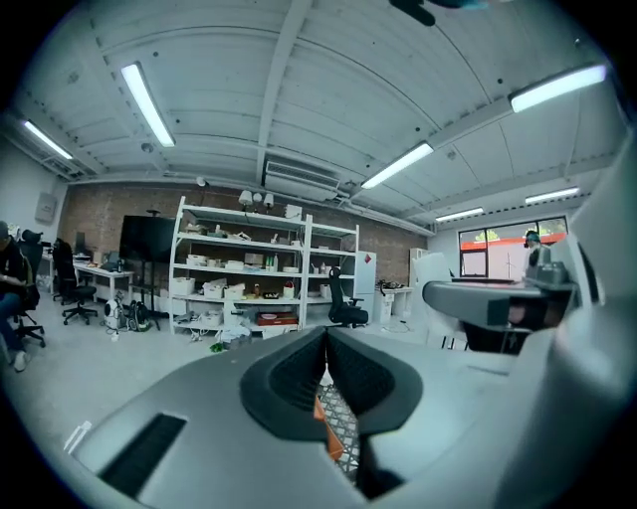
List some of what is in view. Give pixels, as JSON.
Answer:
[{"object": "orange box", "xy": [334, 443]}]

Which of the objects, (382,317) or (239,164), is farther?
(382,317)

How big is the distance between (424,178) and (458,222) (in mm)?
2879

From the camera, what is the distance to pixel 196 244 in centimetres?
215.9

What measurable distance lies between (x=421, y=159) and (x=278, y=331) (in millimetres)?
3358

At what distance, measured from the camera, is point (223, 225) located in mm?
2382

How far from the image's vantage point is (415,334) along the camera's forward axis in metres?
2.256

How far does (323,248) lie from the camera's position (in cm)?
251.1

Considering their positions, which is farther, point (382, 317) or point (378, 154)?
point (382, 317)

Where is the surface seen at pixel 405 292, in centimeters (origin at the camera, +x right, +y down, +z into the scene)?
(209.7, 98.8, 332.2)

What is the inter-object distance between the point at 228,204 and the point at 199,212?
678 mm

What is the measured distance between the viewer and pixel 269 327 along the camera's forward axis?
199.4cm

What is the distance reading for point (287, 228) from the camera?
2.657 meters

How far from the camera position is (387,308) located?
3004 mm

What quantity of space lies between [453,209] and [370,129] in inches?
132.33

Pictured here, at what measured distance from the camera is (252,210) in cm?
232.0

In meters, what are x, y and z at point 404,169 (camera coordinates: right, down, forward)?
(1.438, -1.417, 2.163)
